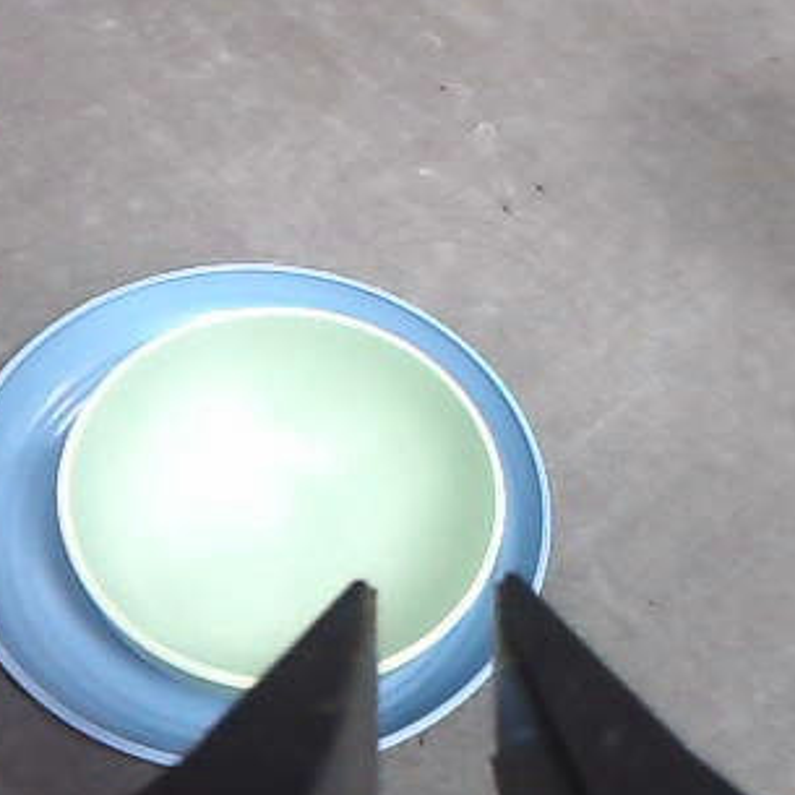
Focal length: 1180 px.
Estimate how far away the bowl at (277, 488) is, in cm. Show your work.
Actual span ≈ 14.5 cm
Opposite edges: (57, 518), (500, 470)
Span in pixels = sqrt((500 - 57)^2 + (518 - 470)^2) = 446 px
Distance = focal length * actual span / span in pixels = 1180 * 14.5 / 446 = 38.4 cm
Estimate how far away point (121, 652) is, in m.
0.38
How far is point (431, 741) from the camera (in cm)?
38.4
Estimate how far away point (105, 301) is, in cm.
44.1
